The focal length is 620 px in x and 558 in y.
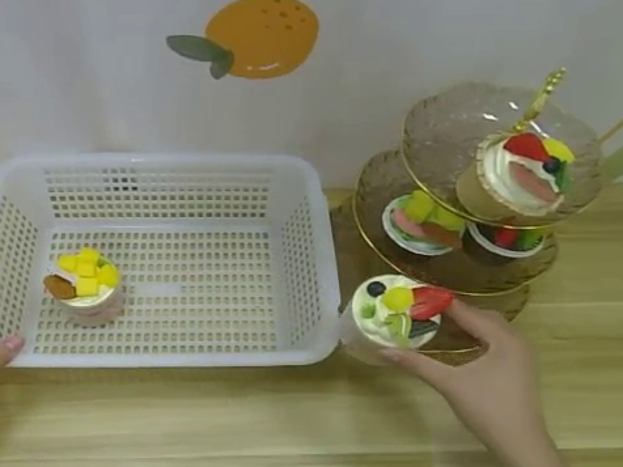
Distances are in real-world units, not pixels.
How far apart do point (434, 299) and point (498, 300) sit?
0.216 metres

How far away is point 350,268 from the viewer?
2.388 feet

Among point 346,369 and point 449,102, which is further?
point 346,369

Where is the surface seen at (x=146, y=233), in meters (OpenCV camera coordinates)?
(-0.191, 0.000, 0.695)

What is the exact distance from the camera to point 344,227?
2.393 ft

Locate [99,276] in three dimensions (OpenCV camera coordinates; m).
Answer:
(-0.207, 0.047, 0.582)

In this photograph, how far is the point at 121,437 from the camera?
21.96 inches

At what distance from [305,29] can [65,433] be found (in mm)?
459

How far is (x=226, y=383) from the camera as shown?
61.0 cm

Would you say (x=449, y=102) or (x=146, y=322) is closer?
(x=449, y=102)

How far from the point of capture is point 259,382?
0.613 m

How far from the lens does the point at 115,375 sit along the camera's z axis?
1.947 feet

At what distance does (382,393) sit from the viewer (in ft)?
2.114

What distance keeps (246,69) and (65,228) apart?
0.998ft

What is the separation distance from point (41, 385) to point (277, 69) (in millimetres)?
410

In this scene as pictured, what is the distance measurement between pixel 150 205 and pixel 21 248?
5.96 inches

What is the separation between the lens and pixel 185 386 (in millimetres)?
601

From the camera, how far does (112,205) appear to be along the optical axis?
680 millimetres

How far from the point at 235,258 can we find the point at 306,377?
0.563ft

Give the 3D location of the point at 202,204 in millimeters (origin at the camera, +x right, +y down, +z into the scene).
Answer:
(-125, -37, 701)
